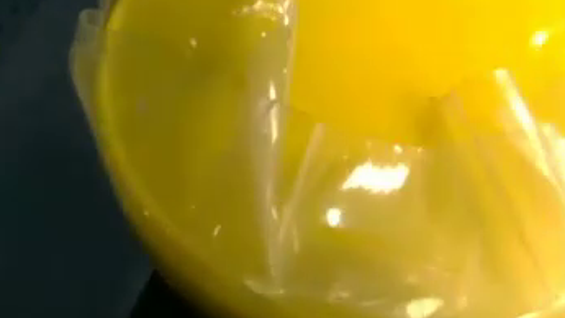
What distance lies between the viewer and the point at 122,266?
284 mm

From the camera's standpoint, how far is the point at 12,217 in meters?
0.303

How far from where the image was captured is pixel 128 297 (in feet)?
0.897

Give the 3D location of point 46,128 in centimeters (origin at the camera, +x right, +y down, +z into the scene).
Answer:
(-14.7, -1.9, 34.7)

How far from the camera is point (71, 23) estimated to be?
16.46 inches

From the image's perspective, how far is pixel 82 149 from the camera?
0.333 metres

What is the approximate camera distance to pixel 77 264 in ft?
0.933

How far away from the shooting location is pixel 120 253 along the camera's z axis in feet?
0.949

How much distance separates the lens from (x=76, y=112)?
0.355 meters

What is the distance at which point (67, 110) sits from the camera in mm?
356

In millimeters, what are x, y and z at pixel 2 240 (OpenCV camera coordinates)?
(-149, 43, 295)
